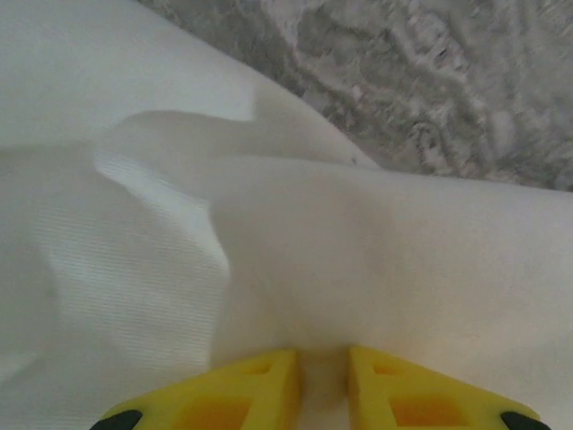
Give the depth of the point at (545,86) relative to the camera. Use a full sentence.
In this image, the depth of the point at (545,86) is roughly 3.8 in.

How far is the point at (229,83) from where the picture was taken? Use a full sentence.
The point at (229,83) lies at roughly 3.4 in from the camera.

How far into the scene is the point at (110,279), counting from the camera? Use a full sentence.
The estimated depth of the point at (110,279) from the camera is 3.3 in.

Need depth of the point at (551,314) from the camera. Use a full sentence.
The camera is separated from the point at (551,314) by 4.0 in.

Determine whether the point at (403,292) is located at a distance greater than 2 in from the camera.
Yes.

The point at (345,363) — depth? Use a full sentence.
The camera sees the point at (345,363) at a depth of 3.6 in.

